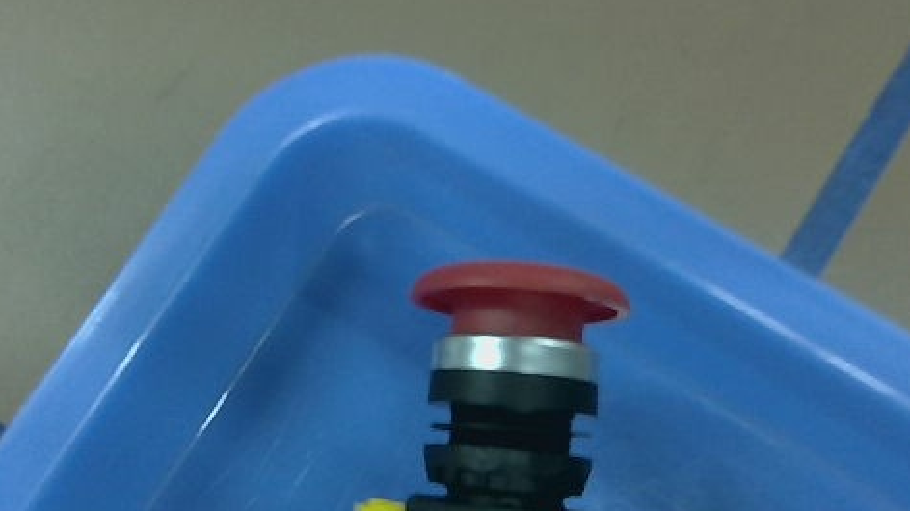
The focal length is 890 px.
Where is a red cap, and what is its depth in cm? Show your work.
Pixel: (494, 297)
Endpoints: (413, 292), (626, 306)
Apparent size = √((626 − 413)² + (306 − 292)²) = 213 px
Real size ≈ 3.5 cm
Distance = focal length × real size ÷ apparent size = 890 × 3.5 ÷ 213 = 14.6 cm
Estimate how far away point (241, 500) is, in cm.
19.8
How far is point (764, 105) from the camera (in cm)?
21.8
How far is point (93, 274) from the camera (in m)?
0.217
